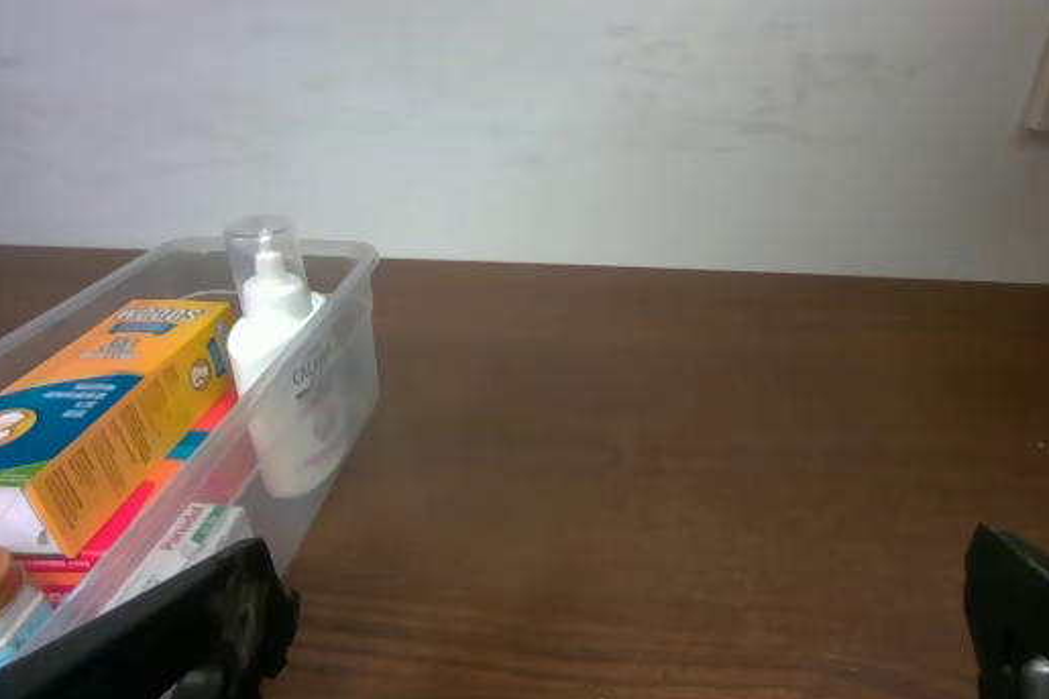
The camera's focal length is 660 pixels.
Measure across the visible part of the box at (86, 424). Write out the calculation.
True size ≈ 7.1 cm
Edge pixels: (32, 370), (142, 479)
Apparent size = sqrt((142 - 32)^2 + (479 - 370)^2) = 155 px
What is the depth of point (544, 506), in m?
0.352
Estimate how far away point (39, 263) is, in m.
0.625
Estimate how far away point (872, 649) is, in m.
0.282
